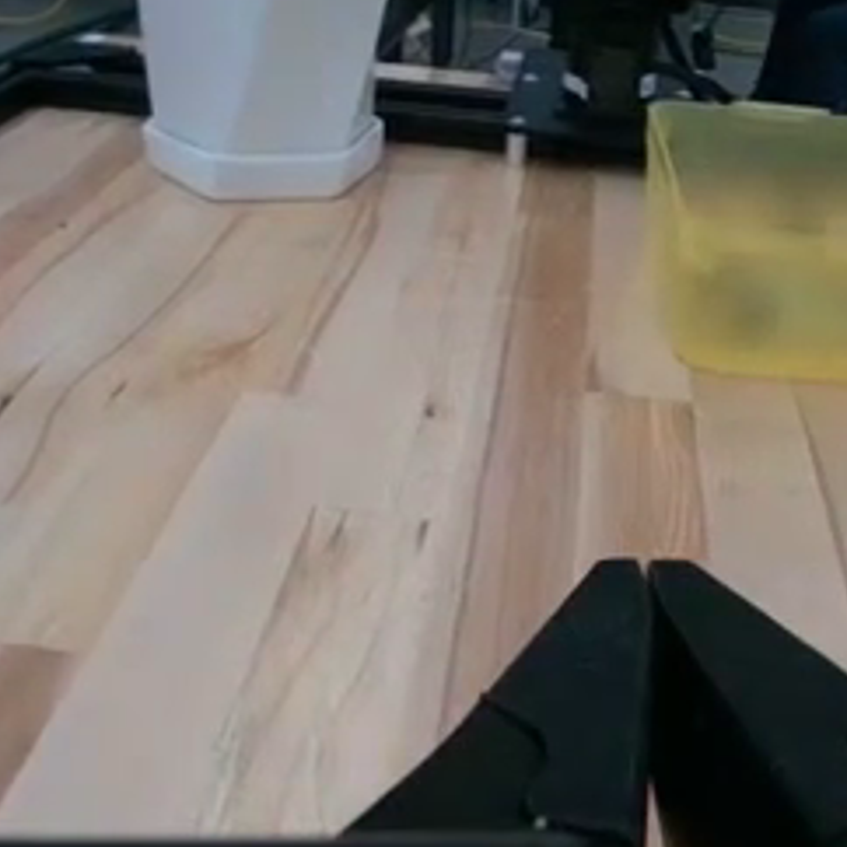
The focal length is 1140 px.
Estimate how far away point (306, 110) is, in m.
0.59
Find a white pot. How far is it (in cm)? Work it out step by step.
Position in the image: (260, 1)
Endpoints: (145, 43), (376, 43)
Span in pixels = 376 - 145 = 231 px
True span ≈ 11.9 cm
Depth = focal length * true span / span in pixels = 1140 * 11.9 / 231 = 58.7 cm
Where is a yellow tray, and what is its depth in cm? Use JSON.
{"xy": [831, 208], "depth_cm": 64.5}
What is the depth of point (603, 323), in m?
0.52
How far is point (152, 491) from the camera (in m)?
0.38
